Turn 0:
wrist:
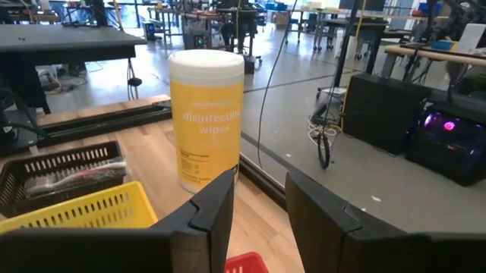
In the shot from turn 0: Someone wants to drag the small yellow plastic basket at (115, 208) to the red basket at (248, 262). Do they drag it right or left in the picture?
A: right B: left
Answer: A
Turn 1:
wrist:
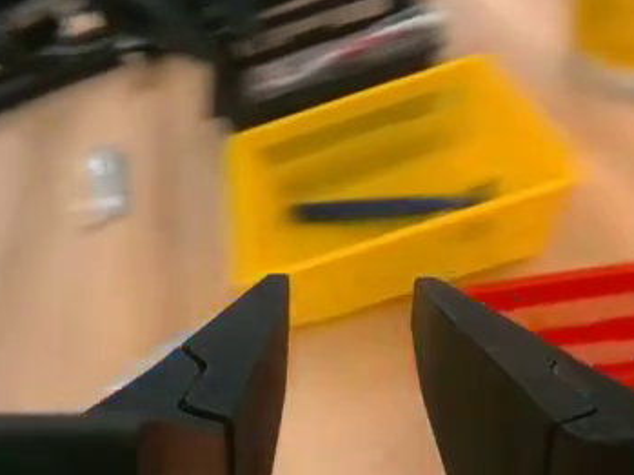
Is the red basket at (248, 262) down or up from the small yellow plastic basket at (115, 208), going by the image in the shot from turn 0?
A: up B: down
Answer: B
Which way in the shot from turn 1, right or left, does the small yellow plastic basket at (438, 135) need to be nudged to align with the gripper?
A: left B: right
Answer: A
